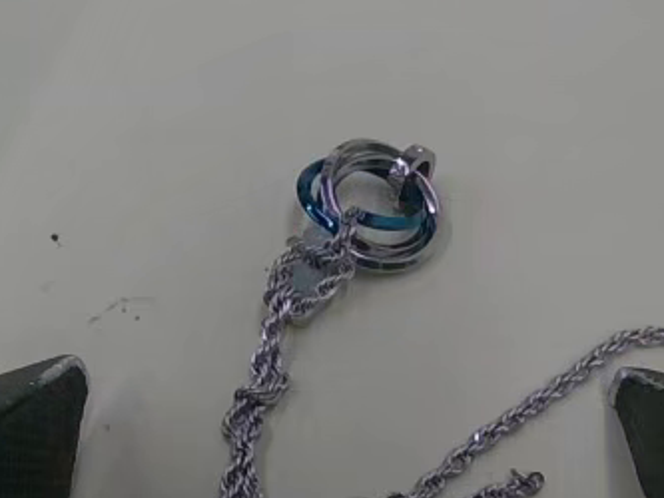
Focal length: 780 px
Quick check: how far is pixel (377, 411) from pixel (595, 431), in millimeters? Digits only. 28
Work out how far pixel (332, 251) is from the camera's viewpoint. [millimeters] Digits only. 116
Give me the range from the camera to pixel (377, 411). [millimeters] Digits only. 103
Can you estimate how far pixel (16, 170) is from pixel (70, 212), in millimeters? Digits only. 16
